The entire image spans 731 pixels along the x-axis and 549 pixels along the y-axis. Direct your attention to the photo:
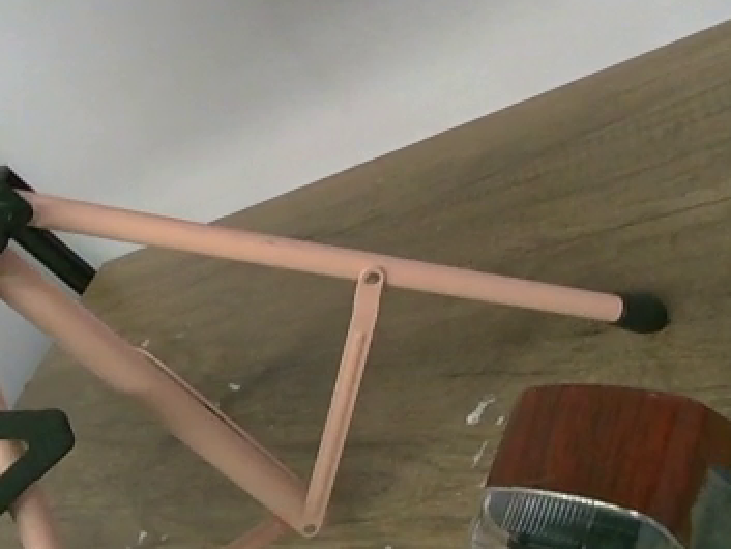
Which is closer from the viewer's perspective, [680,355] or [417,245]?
[680,355]

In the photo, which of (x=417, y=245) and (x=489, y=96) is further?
(x=489, y=96)

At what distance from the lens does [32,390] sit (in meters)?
0.867

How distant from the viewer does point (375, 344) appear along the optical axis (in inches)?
21.58

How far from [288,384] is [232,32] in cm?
30.0

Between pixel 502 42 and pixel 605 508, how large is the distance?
0.511 metres

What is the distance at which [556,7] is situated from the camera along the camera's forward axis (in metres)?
0.571

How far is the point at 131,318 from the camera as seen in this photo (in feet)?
2.722

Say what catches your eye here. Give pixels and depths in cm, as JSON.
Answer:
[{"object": "metronome", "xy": [607, 485], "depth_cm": 14.4}]

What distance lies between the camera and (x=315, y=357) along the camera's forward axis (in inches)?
22.90

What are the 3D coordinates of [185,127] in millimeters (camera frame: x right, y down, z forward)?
(-176, -143, 771)

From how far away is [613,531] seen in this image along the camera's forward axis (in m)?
0.141

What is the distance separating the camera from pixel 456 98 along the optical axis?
656mm

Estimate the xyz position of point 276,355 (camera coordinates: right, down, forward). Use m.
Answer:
(-0.068, 0.061, 0.614)

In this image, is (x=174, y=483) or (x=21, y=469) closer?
(x=21, y=469)

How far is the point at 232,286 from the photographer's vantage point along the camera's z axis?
731mm

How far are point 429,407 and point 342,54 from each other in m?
0.315

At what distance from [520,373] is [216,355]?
0.301 meters
